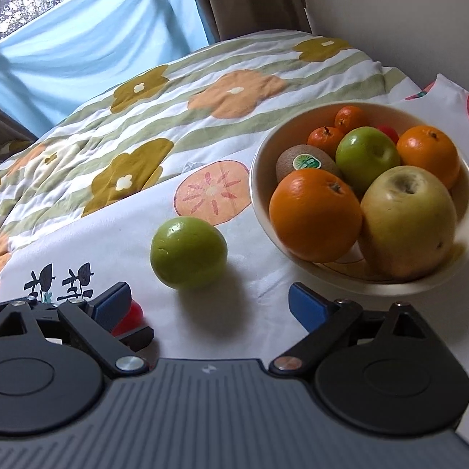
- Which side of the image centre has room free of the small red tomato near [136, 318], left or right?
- right
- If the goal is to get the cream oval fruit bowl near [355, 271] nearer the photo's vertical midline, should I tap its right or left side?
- right
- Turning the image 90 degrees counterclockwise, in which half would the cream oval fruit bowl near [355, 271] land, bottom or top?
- top
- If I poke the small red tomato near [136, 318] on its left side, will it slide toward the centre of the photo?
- yes
